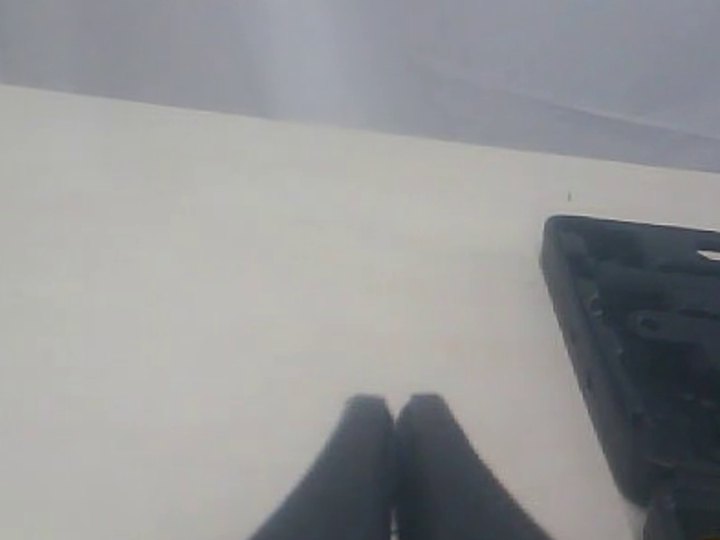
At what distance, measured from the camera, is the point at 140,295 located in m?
0.466

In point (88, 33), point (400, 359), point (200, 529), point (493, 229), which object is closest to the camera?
point (200, 529)

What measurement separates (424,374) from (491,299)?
0.085m

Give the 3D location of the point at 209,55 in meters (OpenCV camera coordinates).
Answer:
(-0.164, -0.235, 0.992)

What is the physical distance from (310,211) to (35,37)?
1.801 feet

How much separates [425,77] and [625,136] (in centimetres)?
27.9

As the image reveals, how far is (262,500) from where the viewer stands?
1.187 ft

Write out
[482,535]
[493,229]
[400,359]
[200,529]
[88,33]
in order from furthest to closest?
[88,33], [493,229], [400,359], [200,529], [482,535]

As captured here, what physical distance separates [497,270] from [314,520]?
0.464 metres

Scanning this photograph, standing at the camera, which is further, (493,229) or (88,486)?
(493,229)

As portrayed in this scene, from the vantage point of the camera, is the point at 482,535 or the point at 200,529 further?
the point at 200,529

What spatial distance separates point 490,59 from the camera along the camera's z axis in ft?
3.492

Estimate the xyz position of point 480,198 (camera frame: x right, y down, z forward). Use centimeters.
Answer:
(8.3, -4.9, 61.2)

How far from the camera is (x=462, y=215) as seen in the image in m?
0.588

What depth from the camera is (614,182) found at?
2.184 ft

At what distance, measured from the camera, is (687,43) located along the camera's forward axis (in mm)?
1080

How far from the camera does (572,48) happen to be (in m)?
1.074

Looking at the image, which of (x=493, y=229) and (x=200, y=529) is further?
(x=493, y=229)

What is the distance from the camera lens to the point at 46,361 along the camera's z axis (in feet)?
1.360

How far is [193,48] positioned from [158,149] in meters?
0.419

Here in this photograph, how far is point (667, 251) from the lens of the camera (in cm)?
52.9

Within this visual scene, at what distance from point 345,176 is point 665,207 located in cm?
23.4

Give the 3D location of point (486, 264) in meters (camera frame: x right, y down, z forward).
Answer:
(0.076, -0.003, 0.542)
